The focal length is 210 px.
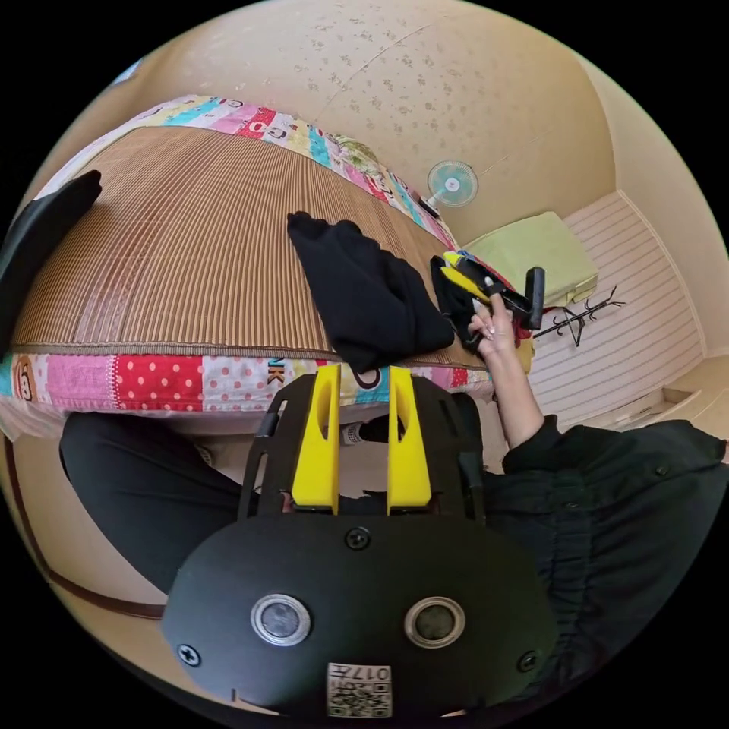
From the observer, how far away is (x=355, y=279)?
0.336 metres

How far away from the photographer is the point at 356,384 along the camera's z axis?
35.4 cm

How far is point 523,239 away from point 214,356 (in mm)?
2756

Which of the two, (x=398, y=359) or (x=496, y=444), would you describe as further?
(x=496, y=444)

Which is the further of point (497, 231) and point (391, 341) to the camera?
point (497, 231)

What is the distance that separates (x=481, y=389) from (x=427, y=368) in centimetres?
43.9

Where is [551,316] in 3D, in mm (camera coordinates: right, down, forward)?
(2033, -612, 1797)

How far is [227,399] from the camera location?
229mm

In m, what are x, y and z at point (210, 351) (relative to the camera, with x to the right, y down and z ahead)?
(-0.184, -0.023, 0.211)

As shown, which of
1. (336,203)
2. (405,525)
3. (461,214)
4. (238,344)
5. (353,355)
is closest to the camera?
(405,525)

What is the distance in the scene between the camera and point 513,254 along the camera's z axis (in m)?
1.756

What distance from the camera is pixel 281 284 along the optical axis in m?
0.309

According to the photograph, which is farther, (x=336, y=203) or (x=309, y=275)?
(x=336, y=203)

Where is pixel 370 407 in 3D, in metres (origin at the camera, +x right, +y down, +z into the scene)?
(0.005, 0.069, 0.411)

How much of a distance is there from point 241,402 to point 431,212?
176.6cm

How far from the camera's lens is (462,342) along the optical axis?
0.715m

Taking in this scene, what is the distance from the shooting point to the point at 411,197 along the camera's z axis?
1.209m

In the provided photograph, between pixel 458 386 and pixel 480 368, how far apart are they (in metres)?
0.224

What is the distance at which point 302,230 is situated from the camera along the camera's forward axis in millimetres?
355

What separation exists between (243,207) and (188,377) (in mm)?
353

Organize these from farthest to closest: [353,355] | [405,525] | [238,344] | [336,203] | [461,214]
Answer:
[461,214] → [336,203] → [353,355] → [238,344] → [405,525]

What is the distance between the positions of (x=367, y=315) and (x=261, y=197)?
1.248ft

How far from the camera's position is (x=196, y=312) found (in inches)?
8.31
